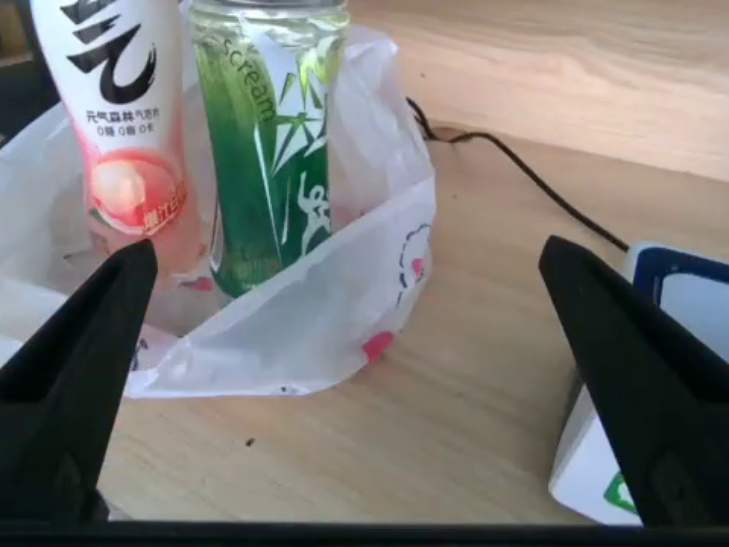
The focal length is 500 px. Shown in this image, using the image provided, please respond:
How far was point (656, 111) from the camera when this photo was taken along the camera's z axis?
48.1 cm

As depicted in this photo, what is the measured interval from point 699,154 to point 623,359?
19.05 inches

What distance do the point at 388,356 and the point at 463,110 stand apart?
15.23 inches

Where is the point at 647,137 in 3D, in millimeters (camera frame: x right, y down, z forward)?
(267, -129, 496)

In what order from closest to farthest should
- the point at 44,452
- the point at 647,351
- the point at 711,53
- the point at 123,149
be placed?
the point at 44,452
the point at 647,351
the point at 123,149
the point at 711,53

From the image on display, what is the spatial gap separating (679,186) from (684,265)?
22.3cm

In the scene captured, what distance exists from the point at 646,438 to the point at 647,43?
1.552 ft

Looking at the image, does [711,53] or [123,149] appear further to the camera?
[711,53]

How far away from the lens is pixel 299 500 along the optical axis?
0.621 ft

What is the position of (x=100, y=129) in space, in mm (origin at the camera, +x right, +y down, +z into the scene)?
(-86, -47, 154)

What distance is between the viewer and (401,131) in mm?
292

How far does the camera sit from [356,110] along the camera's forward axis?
0.32 metres

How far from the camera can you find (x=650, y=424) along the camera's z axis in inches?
3.49

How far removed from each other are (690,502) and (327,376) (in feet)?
0.53

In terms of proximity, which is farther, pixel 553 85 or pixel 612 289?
pixel 553 85

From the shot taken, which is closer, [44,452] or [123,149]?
[44,452]

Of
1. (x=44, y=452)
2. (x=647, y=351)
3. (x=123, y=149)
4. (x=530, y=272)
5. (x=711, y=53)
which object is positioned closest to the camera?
(x=44, y=452)

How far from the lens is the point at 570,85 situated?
0.50m

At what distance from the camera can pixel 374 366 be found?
24.2 cm

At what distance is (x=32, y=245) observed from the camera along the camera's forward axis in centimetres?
23.8

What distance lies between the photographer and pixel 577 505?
19.3 centimetres

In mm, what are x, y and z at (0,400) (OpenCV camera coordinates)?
(-53, 19, 67)
